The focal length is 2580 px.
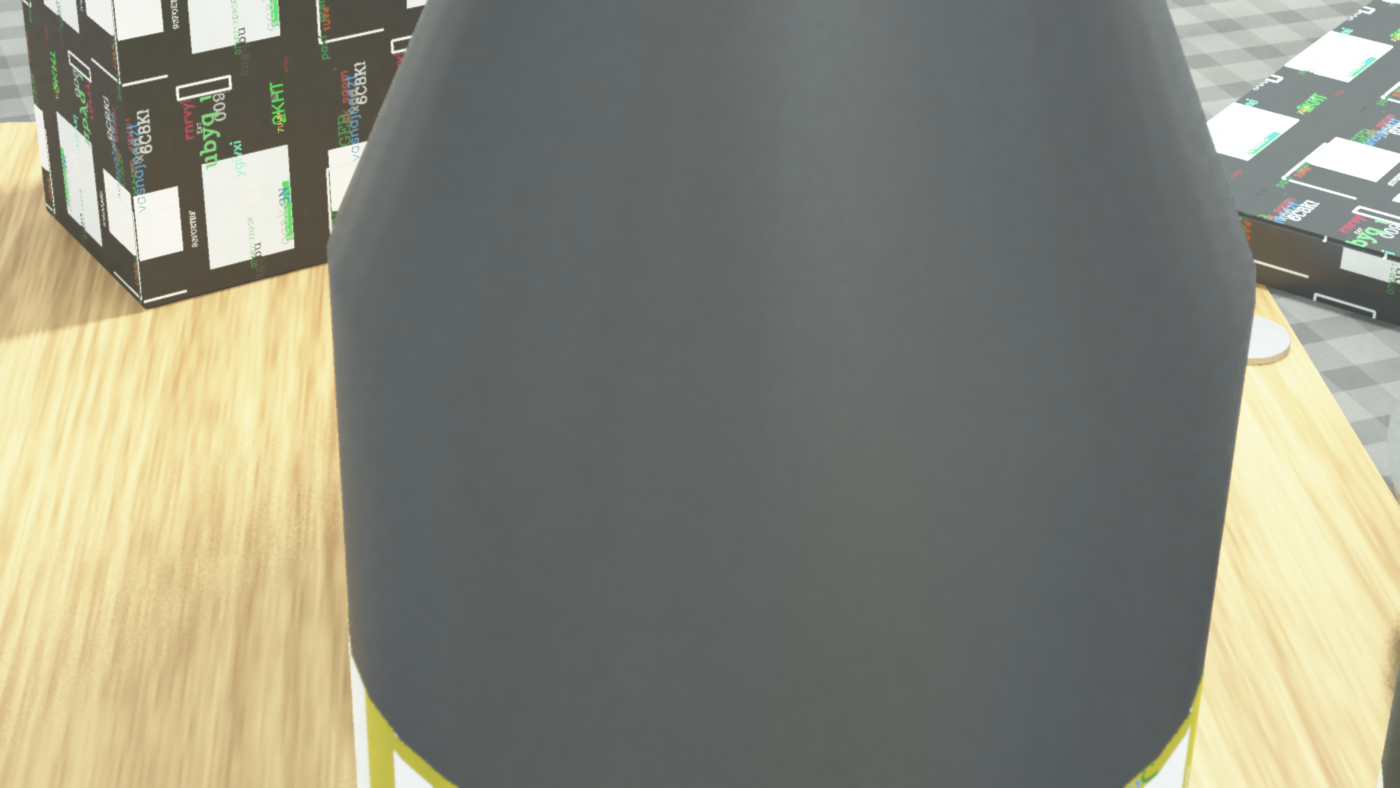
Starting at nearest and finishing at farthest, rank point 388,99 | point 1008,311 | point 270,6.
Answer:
point 1008,311 < point 388,99 < point 270,6

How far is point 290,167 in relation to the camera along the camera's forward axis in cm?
59.9

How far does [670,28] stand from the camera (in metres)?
0.179

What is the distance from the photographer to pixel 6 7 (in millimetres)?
757

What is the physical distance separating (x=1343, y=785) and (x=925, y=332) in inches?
11.65

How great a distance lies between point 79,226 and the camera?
24.34 inches

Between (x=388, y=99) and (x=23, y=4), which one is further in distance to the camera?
(x=23, y=4)

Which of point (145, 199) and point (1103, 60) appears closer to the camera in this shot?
point (1103, 60)

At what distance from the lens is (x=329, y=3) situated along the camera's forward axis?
1.923 feet

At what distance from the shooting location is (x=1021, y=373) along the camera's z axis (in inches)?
7.19

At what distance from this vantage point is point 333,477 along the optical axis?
1.747ft

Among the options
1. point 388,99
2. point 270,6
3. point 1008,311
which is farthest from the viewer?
point 270,6

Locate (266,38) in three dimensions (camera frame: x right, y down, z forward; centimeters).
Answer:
(-9.7, -8.0, 58.1)

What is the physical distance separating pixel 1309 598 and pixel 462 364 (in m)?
0.343

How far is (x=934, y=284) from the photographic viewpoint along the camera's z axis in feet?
0.590

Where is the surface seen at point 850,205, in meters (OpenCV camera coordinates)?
(0.010, -0.013, 0.178)

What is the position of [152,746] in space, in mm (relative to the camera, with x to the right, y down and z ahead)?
(-96, 62, 454)

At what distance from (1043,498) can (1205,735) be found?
28.9 centimetres

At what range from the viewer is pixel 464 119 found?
0.621 ft

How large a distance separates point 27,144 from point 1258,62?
1.123 feet

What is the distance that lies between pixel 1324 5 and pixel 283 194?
343 millimetres

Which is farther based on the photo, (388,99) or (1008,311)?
(388,99)

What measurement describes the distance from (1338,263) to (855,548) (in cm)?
44.2
